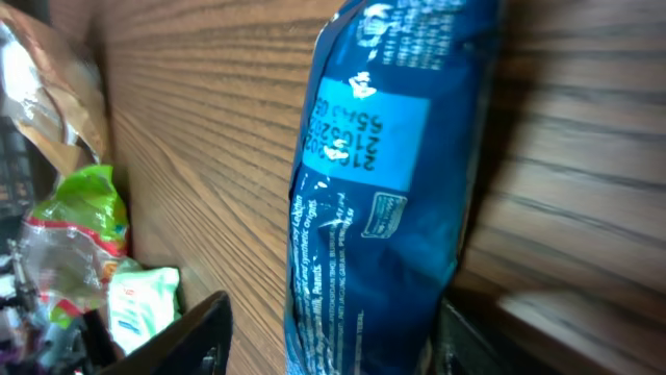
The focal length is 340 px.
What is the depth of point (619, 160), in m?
0.068
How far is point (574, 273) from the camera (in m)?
0.076
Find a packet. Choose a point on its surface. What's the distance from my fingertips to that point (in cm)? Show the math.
Where the fingertips would meet: at (329, 309), depth ≈ 9.5 cm
Packet: at (385, 171), depth ≈ 6.7 cm
Ahead = object depth − fingertip depth = 6.7 − 9.5 = -2.8 cm
Right of the fingertips ≈ 1.1 cm
Down from the fingertips ≈ -3.8 cm
Distance = √(ahead² + right² + down²) = √((-2.8)² + 1.1² + (-3.8)²) = 4.8 cm
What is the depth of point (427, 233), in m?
0.074
